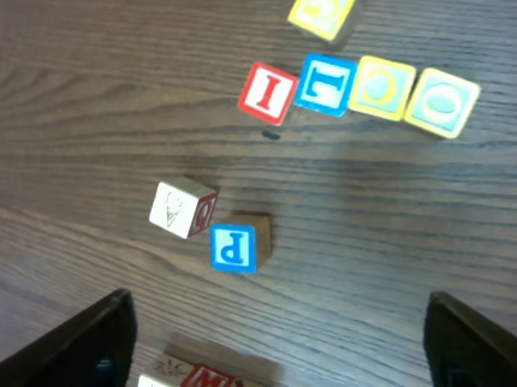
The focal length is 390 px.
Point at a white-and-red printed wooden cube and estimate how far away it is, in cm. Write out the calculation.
Pixel: (272, 84)
Edges: (257, 117), (278, 68)
Size in the image = sqrt((278 - 257)^2 + (117 - 68)^2) = 53 px
True size ≈ 3.0 cm
Depth = focal length * true size / size in the image = 390 * 3.0 / 53 = 22.1 cm
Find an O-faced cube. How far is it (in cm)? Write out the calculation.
Pixel: (445, 94)
Edges: (414, 91), (469, 114)
Size in the image = sqrt((469 - 414)^2 + (114 - 91)^2) = 60 px
True size ≈ 3.0 cm
Depth = focal length * true size / size in the image = 390 * 3.0 / 60 = 19.5 cm
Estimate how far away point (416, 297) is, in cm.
24.1
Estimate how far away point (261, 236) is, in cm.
24.9
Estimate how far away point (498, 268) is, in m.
0.225
